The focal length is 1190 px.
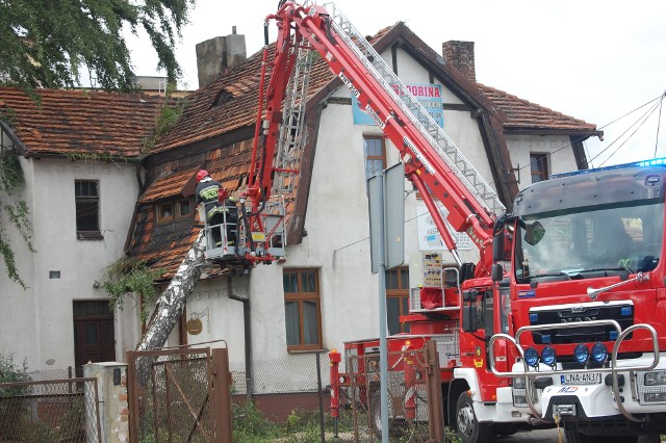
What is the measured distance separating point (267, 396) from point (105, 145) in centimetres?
877

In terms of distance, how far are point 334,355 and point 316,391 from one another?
4.92 meters

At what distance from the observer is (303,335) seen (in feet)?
88.1

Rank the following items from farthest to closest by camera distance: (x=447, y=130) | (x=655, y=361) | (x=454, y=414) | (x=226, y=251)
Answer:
1. (x=447, y=130)
2. (x=226, y=251)
3. (x=454, y=414)
4. (x=655, y=361)

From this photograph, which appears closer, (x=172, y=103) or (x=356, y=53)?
(x=356, y=53)

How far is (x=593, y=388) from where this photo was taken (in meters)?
13.9

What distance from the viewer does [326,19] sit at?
75.5ft

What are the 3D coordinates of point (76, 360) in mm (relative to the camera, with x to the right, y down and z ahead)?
(-6282, 3402, 29172)

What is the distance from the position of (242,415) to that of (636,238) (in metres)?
11.1

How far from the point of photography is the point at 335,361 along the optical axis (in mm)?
21312

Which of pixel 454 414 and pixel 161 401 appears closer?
pixel 161 401

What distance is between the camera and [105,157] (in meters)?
30.1

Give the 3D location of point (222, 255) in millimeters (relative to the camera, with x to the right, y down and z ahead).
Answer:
(-2111, 644, 22688)

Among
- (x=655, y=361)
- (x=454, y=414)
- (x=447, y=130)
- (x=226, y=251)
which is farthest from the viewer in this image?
(x=447, y=130)

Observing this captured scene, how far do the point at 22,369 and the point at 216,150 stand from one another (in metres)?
6.92

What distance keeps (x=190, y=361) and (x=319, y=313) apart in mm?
12160

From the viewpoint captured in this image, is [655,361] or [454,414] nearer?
[655,361]

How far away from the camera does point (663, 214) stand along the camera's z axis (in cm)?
1416

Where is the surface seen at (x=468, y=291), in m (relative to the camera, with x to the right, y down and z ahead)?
(2.12, 1.10, 18.61)

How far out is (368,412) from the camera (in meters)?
16.9

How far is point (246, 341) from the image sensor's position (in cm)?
2591

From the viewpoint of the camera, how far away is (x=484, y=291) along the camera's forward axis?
18359 mm

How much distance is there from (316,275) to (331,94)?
4217 millimetres
